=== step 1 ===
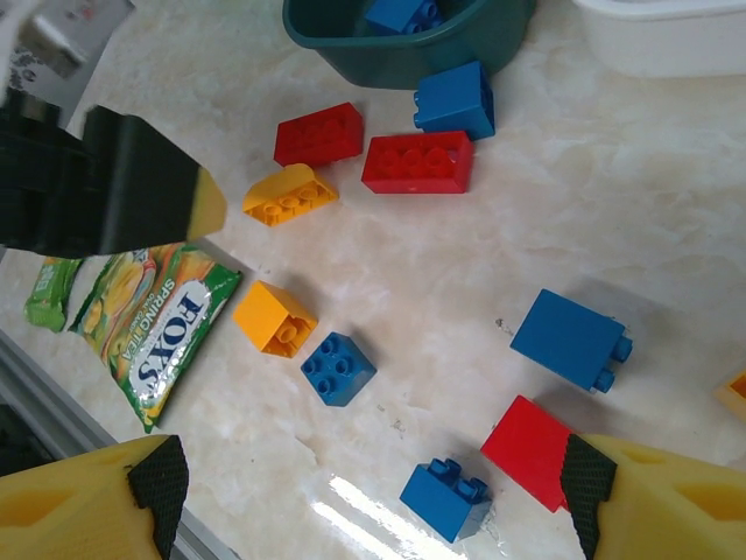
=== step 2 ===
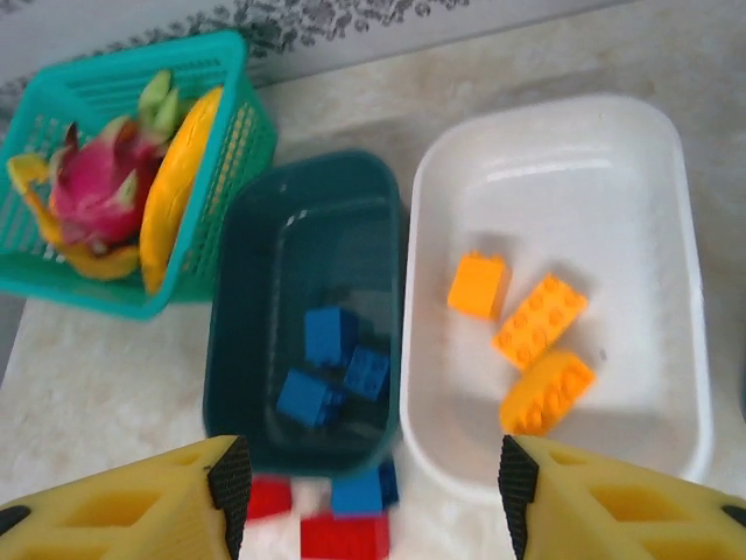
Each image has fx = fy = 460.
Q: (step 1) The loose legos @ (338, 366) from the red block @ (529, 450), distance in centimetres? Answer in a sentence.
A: A string stretched from the loose legos @ (338, 366) to the red block @ (529, 450) would measure 11.5 cm.
